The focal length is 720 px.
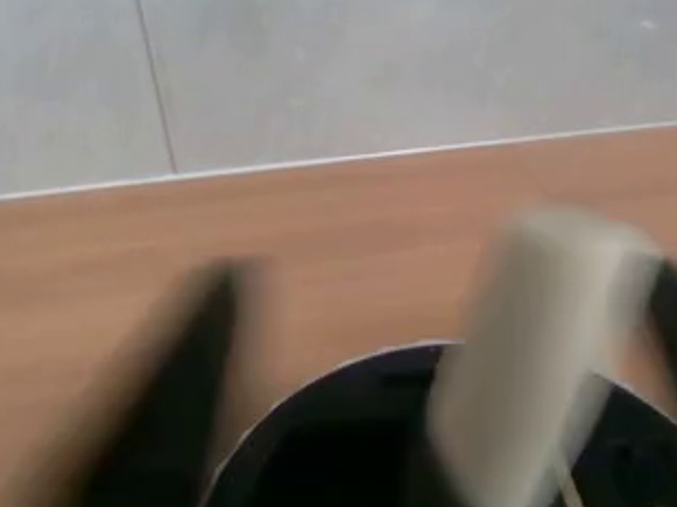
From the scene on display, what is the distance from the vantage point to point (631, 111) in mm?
649

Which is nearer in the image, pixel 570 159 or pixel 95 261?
pixel 95 261

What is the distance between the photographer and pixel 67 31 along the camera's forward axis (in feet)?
1.72

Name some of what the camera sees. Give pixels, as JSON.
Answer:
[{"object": "white handle", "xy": [539, 380]}]

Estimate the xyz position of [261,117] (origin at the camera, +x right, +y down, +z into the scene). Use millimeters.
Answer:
(-61, -107, 591)

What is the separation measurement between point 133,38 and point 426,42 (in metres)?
0.22

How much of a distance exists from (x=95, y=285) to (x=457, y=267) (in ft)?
0.82

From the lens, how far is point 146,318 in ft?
1.55

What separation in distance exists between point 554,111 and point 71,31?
1.285 ft

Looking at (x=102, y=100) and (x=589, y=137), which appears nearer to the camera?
(x=102, y=100)

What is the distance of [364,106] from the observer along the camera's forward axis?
0.60m

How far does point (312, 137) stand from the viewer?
2.001 feet

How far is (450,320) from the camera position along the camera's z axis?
18.69 inches

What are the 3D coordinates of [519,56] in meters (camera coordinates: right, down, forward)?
(0.148, -0.161, 0.594)

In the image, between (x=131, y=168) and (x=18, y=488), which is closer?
(x=18, y=488)

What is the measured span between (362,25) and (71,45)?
0.21 m

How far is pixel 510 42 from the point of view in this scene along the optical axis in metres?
0.58

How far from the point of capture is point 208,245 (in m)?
0.54
